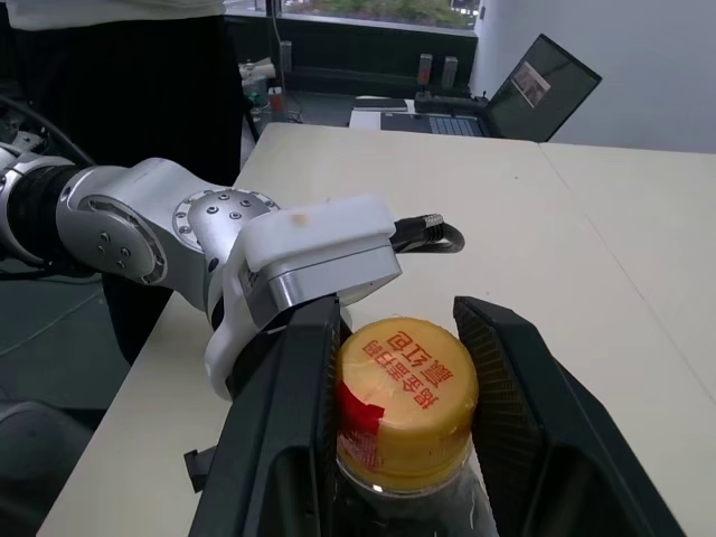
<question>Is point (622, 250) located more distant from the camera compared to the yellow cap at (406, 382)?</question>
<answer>Yep.</answer>
